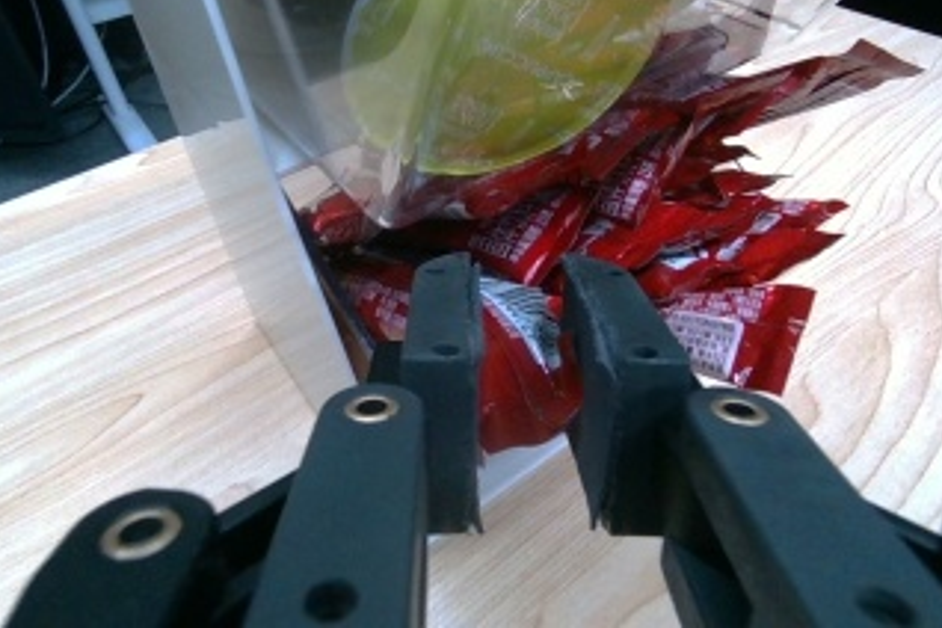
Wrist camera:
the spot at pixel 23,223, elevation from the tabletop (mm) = 0
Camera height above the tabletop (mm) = 204
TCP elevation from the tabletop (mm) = 119
